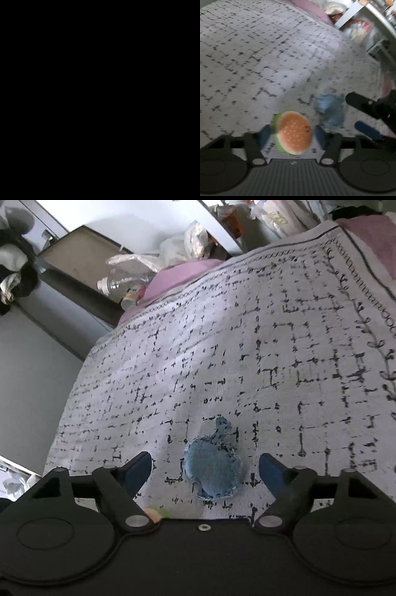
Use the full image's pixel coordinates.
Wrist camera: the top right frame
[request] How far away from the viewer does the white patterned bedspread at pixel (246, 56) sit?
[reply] 19.8 cm.
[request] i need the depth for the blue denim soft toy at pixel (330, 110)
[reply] 19.0 cm.
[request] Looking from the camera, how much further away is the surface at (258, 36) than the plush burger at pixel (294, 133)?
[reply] 11.2 cm.
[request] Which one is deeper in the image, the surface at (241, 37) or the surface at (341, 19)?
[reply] The surface at (341, 19).
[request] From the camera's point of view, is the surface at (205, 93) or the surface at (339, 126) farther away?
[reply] The surface at (339, 126).
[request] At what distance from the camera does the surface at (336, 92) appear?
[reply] 23.8 cm.
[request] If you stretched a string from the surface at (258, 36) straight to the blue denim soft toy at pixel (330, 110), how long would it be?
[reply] 22.5 cm.
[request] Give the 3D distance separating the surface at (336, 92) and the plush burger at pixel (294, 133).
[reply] 14.8 cm.
